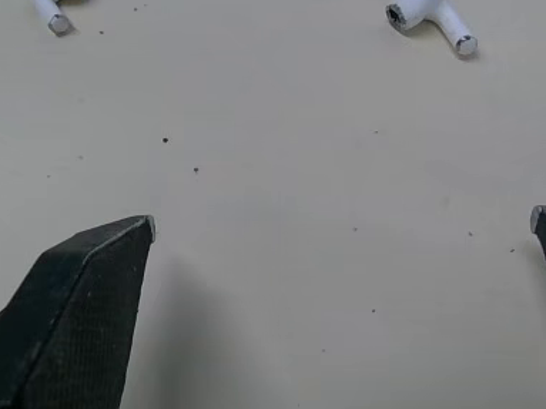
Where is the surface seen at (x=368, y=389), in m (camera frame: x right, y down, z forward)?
(0.017, 0.033, 0.100)

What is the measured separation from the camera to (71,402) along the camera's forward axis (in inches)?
2.72

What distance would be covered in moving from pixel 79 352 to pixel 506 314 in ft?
0.25

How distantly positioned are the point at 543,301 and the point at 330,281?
4.1 centimetres

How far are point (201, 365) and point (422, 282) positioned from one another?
1.78 inches

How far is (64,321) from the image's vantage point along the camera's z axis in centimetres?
6.8

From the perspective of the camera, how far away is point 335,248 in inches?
4.57

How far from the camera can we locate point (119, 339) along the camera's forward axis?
8.5cm

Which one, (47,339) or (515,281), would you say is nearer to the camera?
(47,339)

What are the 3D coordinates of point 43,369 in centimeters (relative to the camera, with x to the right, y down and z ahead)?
(-2.5, 1.8, 6.4)

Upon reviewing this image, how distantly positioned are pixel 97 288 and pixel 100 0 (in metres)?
0.13

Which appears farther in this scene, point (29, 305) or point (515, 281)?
point (515, 281)

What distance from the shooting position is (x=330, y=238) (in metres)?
0.12

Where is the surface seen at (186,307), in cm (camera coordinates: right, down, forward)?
(-1.7, 2.0, 11.3)

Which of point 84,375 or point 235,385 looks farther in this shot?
point 235,385

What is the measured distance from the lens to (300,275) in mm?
114

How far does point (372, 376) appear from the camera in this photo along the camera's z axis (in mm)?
101

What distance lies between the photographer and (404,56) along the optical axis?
15.0 centimetres

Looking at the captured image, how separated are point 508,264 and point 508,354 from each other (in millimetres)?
19

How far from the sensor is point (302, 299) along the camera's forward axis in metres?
0.11
